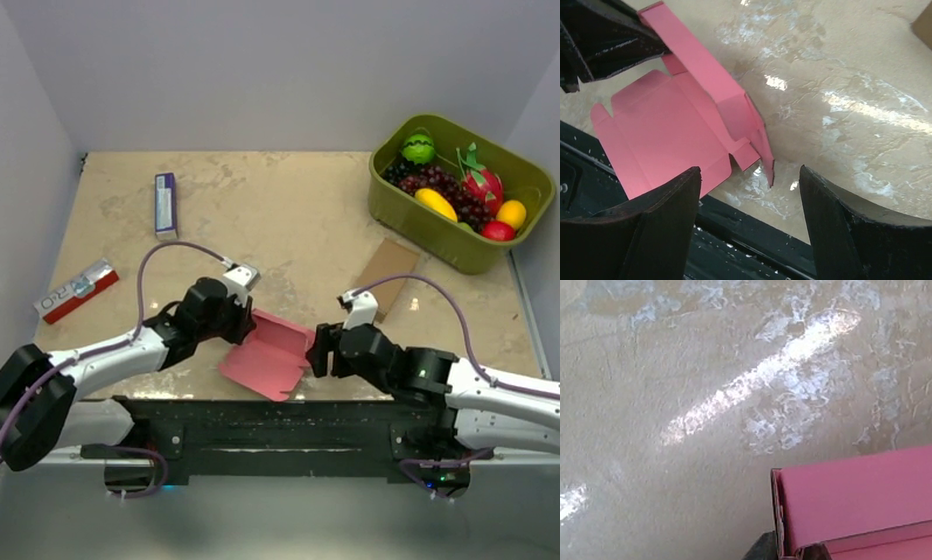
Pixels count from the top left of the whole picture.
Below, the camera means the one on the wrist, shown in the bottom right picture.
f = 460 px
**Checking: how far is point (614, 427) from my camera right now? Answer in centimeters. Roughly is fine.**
Its depth is about 19 centimeters.

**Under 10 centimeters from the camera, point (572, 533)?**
nope

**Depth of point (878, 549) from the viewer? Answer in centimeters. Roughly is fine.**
Somewhere near 17 centimeters.

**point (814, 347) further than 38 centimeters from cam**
nope

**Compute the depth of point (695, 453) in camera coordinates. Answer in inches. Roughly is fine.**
Depth: 8 inches.

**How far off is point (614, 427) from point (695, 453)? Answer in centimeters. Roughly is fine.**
Approximately 3 centimeters.

